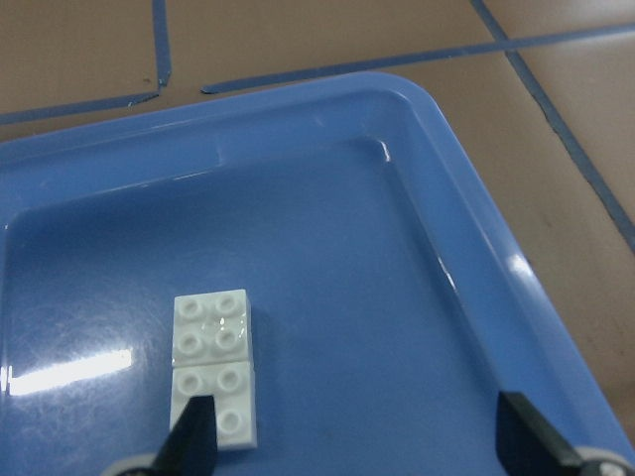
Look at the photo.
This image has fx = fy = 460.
Input: If you stretched a string from the blue tray near column 329, row 197 straight to the white block near column 212, row 321, how long would it be?
A) 9.9 cm
B) 18.4 cm
Output: A
Input: width of the white block near column 212, row 321?
A) 3.3 cm
B) 13.3 cm
C) 6.6 cm
D) 1.6 cm
Output: A
Input: Depth comparison between the blue tray near column 329, row 197 and the white block near column 212, row 321: which is farther?
A) the blue tray
B) the white block
Output: A
